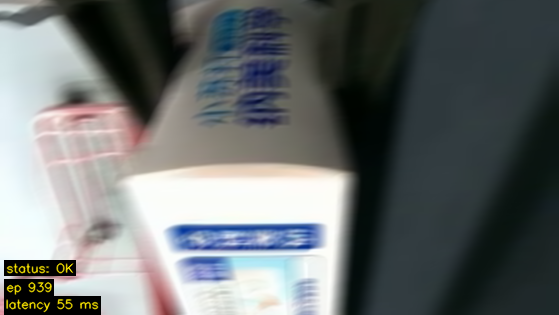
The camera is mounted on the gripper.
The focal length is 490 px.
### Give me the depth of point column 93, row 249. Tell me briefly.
The depth is 1549 millimeters.

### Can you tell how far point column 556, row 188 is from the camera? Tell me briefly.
Roughly 201 millimeters from the viewpoint.

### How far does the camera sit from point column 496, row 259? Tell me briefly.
Roughly 234 millimeters.

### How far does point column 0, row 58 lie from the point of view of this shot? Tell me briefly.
1176 millimeters or so.

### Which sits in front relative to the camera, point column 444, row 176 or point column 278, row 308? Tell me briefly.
Should be point column 278, row 308.

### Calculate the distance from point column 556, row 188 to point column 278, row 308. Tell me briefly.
About 145 millimeters, straight-line.

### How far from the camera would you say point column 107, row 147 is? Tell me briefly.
1298 millimeters from the camera.

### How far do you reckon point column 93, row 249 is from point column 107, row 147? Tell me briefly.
Just about 421 millimeters.

